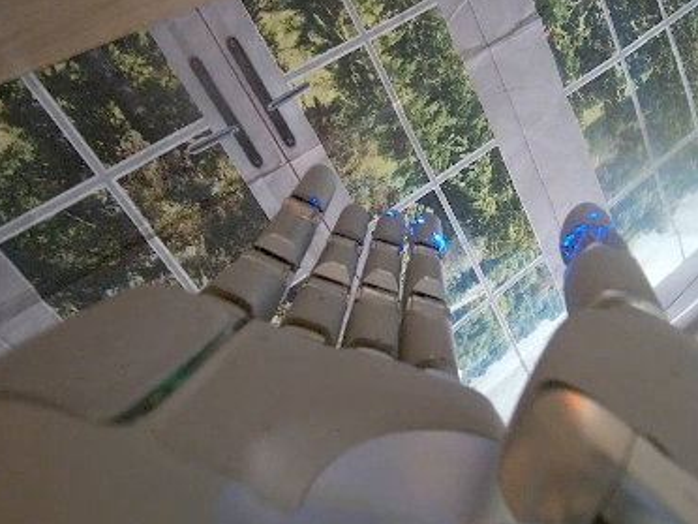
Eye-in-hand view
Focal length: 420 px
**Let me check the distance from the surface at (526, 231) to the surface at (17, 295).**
62.7 centimeters

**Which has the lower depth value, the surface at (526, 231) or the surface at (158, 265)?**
The surface at (158, 265)

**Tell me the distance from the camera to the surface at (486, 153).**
59.4 centimeters

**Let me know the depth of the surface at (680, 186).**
67.7 centimeters

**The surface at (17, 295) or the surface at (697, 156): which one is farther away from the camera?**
The surface at (697, 156)

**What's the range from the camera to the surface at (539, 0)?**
57.5 centimeters

